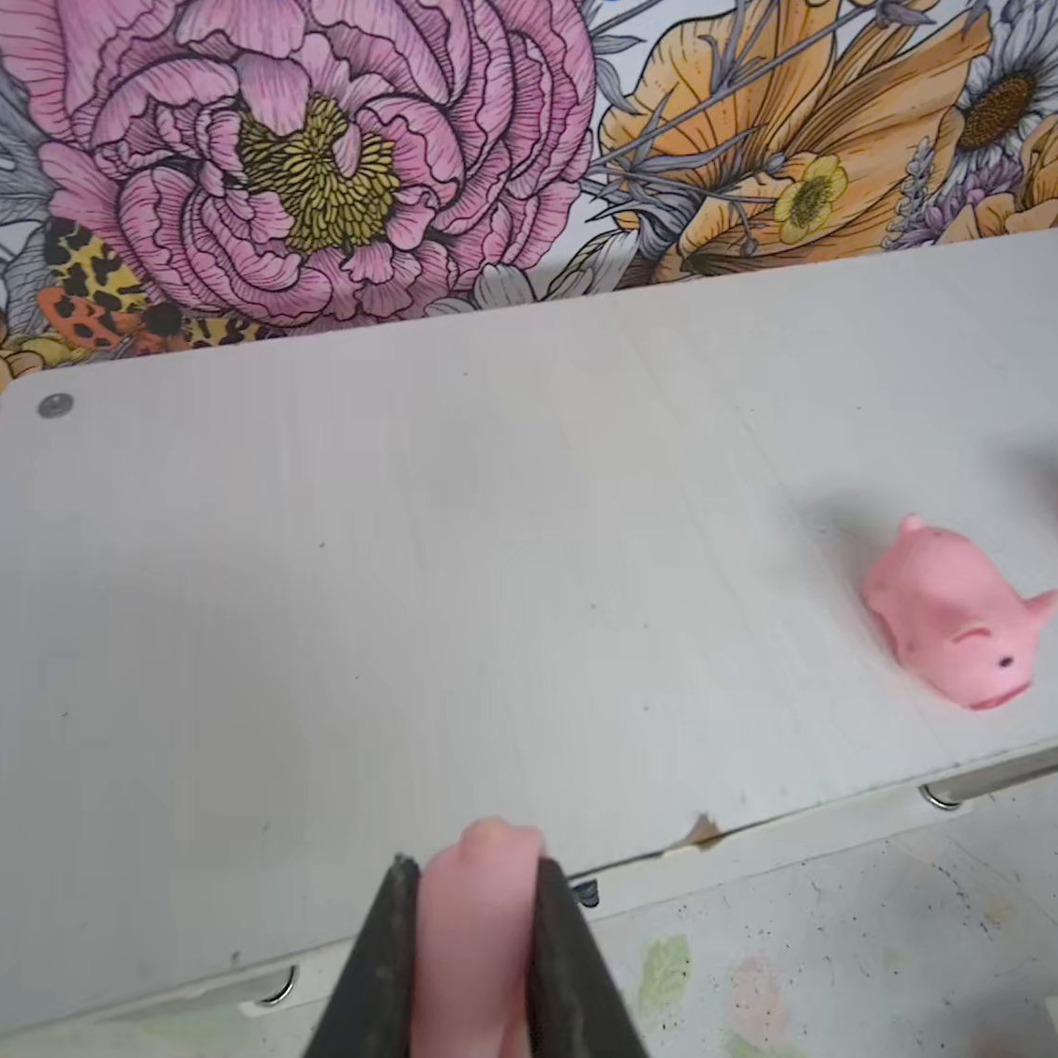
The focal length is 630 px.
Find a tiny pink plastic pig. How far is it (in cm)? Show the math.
Position in the image: (959, 618)
Edge pixels: (921, 677), (989, 559)
Apparent size = sqrt((989 - 921)**2 + (677 - 559)**2) = 136 px
True size ~ 3.5 cm
Distance from the camera = focal length * true size / apparent size = 630 * 3.5 / 136 = 16.2 cm
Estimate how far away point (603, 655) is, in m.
0.18
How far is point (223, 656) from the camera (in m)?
0.18
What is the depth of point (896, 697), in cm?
17.7
